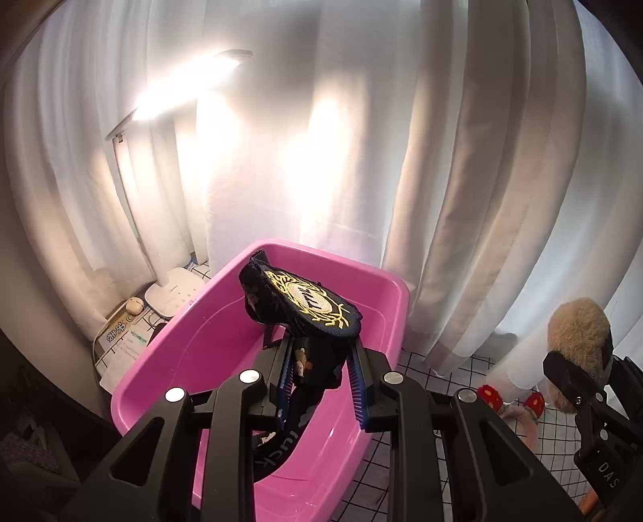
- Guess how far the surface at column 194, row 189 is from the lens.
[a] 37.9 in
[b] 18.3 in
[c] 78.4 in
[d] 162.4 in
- b
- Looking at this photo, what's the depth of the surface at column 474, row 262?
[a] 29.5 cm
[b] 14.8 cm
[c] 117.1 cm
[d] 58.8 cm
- a
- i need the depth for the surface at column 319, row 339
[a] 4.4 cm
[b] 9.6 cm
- b
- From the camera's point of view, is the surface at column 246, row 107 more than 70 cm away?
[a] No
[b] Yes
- a
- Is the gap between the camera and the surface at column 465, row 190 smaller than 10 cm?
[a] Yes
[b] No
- b
